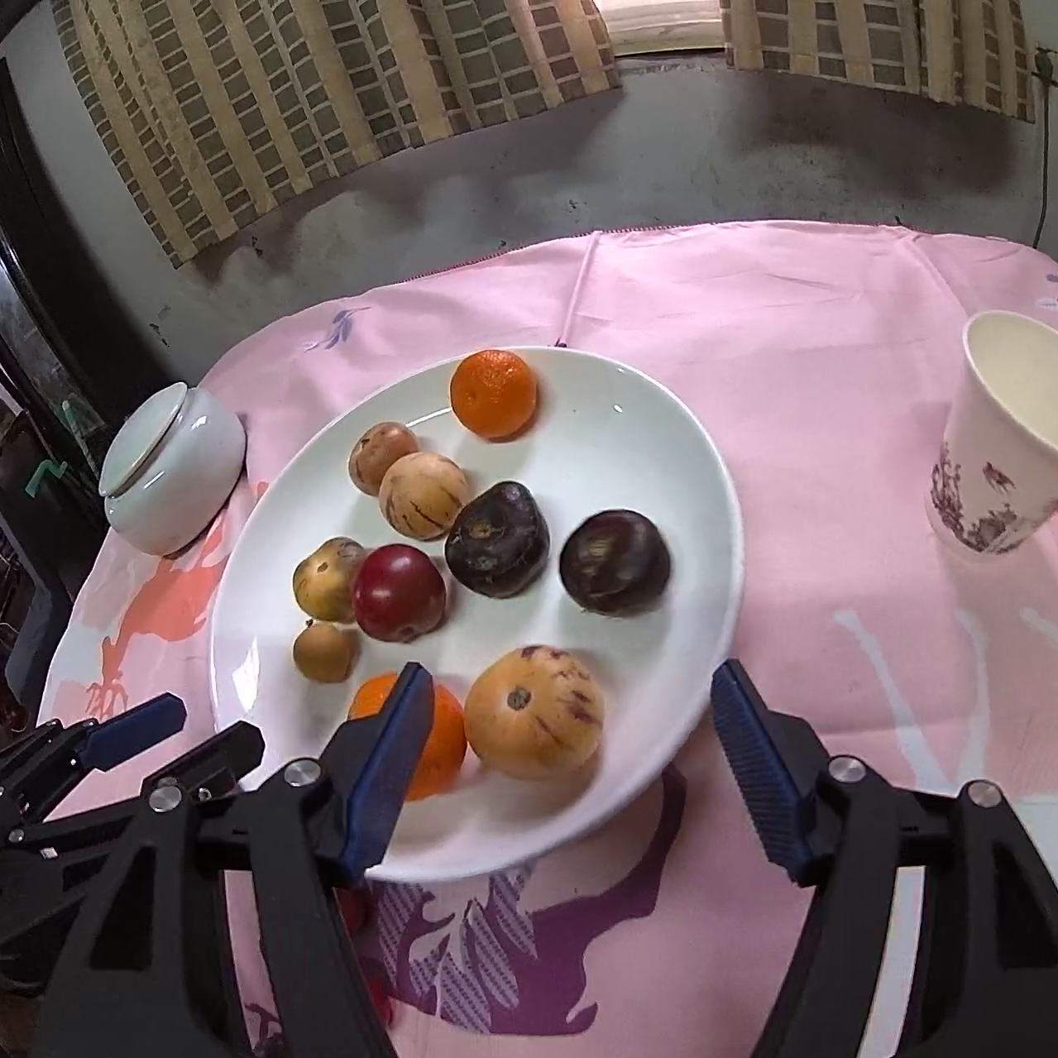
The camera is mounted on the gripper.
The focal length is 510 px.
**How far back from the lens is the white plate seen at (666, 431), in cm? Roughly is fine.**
21 cm.

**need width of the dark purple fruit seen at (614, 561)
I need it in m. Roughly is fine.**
0.04 m.

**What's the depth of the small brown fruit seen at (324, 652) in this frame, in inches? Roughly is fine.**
8 in.

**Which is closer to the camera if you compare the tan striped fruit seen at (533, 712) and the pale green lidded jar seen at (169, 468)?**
The tan striped fruit.

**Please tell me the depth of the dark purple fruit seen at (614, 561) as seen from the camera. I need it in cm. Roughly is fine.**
18 cm.

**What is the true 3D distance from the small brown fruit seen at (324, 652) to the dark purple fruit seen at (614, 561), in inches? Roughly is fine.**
5 in.

